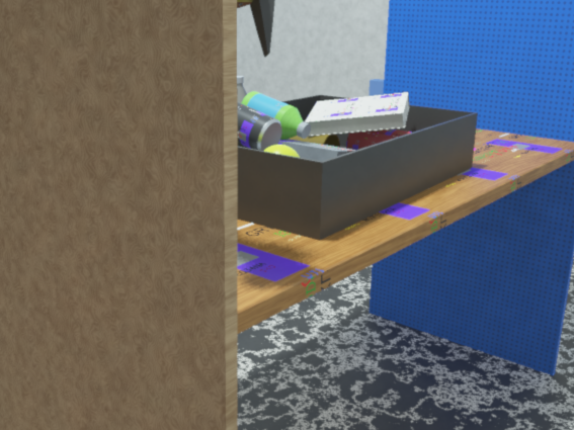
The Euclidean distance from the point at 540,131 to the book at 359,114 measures 0.67 meters.
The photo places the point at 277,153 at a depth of 1.08 meters.
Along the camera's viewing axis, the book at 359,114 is 1.42 meters out.
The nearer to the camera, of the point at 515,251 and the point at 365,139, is the point at 365,139.
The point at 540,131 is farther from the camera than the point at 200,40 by 1.15 meters.
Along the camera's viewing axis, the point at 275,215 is 1.07 meters out.
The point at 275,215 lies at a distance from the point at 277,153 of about 0.10 meters.
